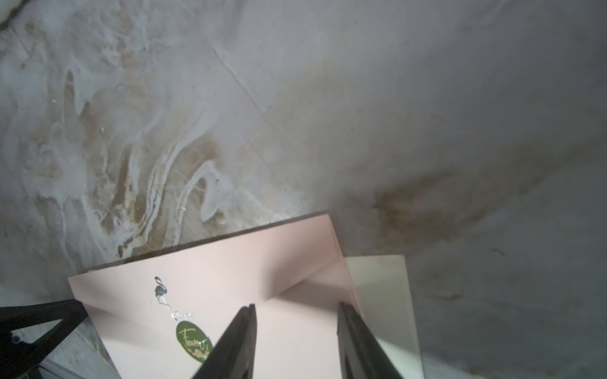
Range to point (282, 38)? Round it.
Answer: Depth: 0.08 meters.
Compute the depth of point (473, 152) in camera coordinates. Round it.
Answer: Approximately 0.07 meters.
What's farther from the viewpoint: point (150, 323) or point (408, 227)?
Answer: Point (150, 323) lies farther out.
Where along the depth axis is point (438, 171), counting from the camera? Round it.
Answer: About 0.07 meters from the camera.
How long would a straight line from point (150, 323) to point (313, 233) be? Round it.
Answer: Around 0.14 meters, point to point.
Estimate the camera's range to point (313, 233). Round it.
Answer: Somewhere near 0.09 meters.
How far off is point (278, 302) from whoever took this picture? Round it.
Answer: Approximately 0.11 meters.
